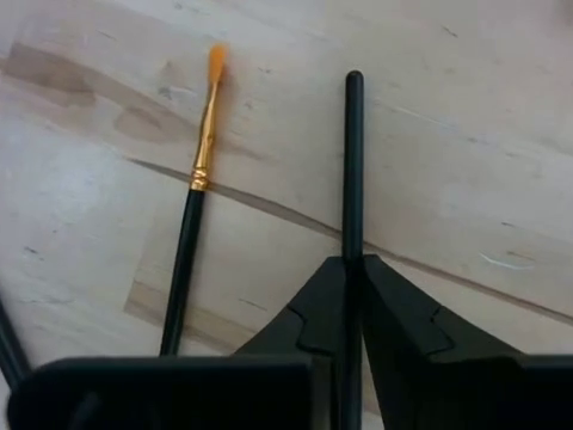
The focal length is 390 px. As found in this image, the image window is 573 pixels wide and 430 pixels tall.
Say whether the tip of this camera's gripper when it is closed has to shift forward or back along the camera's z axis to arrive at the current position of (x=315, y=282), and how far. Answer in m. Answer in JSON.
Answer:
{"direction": "back", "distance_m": 0.021}

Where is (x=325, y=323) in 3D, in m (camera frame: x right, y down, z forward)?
(0.007, 0.019, 0.068)

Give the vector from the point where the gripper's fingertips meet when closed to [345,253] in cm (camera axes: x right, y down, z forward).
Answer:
(-0.4, -0.7, 0.4)

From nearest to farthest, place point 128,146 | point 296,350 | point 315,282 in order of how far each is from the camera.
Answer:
point 296,350 < point 315,282 < point 128,146

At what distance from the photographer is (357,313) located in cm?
11.0

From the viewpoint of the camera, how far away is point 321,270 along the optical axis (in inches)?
3.71

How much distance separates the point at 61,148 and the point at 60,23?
0.040 metres

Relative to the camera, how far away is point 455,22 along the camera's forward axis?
0.112 metres

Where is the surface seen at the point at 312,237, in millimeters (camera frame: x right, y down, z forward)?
(8, 7, 120)

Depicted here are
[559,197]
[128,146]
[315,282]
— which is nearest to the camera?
[315,282]

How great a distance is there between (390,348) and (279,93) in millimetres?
81

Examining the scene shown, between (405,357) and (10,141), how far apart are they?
140mm

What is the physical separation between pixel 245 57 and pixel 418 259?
8.2 cm

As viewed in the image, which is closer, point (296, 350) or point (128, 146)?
point (296, 350)

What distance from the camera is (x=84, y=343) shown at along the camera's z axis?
0.134 m

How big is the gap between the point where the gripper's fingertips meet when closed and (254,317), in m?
0.037

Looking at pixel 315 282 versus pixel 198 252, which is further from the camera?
pixel 198 252

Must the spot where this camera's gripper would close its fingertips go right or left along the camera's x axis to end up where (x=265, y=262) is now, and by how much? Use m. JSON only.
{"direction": "left", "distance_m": 0.027}

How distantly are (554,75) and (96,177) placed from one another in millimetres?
145

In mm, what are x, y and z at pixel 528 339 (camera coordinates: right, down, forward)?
(72, 37, 109)

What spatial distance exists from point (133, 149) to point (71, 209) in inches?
1.14

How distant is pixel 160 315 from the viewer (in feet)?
0.422

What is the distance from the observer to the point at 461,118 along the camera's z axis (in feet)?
0.367

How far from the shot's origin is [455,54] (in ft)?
0.367

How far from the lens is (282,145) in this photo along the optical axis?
0.396 ft

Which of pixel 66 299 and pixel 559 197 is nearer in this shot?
pixel 559 197

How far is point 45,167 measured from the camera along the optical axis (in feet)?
0.439
